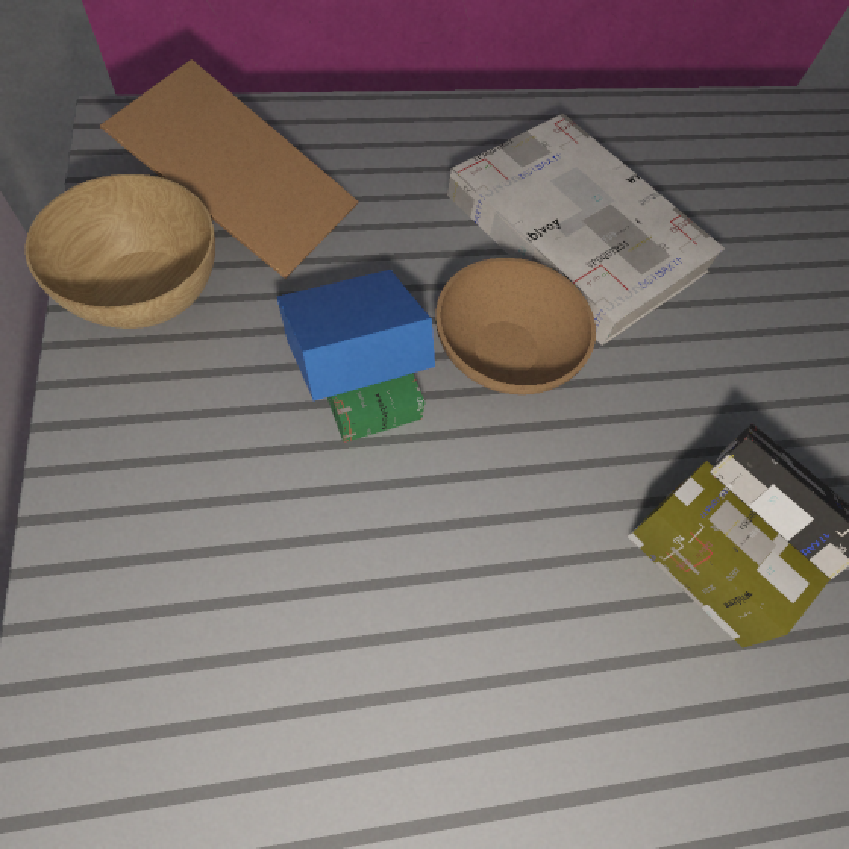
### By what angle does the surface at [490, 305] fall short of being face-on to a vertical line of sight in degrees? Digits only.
36

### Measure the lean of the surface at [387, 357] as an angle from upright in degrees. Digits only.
25

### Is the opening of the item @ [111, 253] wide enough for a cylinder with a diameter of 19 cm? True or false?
False

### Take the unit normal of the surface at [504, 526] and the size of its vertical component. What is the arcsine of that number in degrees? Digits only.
90

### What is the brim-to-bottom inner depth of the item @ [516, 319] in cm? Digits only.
4

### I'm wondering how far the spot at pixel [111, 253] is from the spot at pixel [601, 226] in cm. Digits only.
43

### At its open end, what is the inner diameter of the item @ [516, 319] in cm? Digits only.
12

